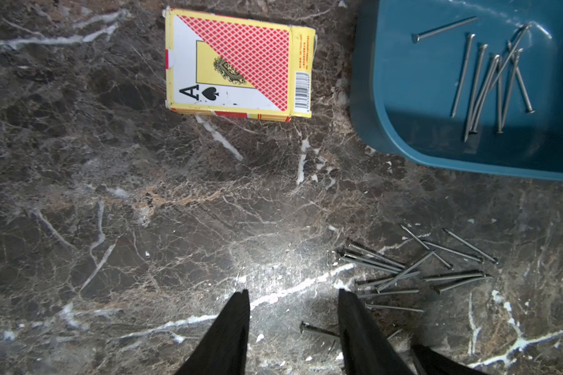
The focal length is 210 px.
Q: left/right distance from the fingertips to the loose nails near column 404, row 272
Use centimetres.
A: 11.2 cm to the right
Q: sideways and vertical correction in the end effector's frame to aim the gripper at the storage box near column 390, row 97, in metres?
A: 0.089 m to the right, 0.066 m up
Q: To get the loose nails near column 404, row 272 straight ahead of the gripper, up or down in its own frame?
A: down
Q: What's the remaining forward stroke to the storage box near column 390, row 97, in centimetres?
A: 14.6 cm
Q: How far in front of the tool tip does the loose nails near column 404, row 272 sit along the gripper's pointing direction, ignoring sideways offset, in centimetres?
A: 9.0 cm
